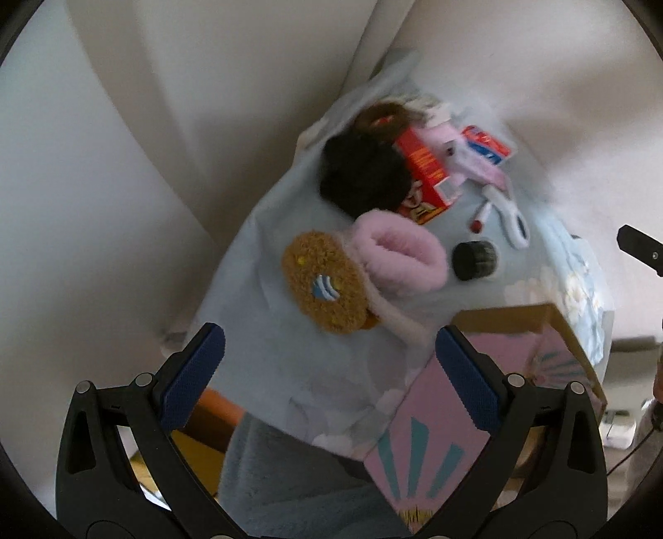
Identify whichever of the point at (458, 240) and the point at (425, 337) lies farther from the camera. The point at (458, 240)
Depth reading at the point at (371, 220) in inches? Approximately 7.1 inches
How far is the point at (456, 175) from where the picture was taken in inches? Approximately 9.3 inches
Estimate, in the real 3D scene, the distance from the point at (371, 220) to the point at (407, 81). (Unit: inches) Approximately 8.9 inches
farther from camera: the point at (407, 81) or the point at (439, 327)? The point at (407, 81)
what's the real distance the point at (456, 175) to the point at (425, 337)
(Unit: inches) Approximately 6.7 inches
